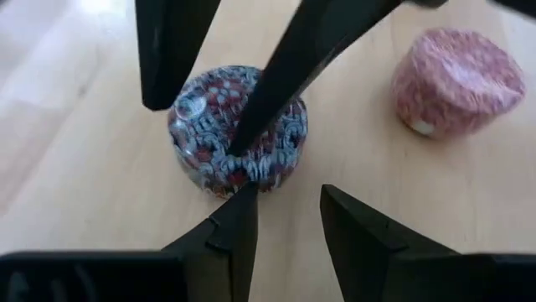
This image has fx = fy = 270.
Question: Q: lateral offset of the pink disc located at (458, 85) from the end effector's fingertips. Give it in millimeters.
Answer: 89 millimetres to the right

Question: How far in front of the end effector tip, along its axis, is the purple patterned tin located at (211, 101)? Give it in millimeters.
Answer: roughly 19 millimetres

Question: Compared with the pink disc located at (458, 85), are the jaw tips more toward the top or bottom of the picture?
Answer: bottom

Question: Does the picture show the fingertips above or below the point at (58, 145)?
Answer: below

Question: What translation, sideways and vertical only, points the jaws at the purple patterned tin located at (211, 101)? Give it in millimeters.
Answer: 34 millimetres to the left, 35 millimetres up

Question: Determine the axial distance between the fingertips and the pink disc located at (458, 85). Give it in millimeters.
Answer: roughly 47 millimetres

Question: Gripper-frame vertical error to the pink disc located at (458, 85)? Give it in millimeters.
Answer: 38 millimetres up

